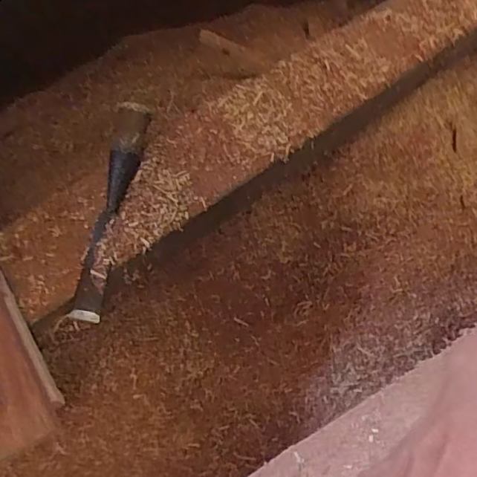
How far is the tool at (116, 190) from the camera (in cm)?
52.9
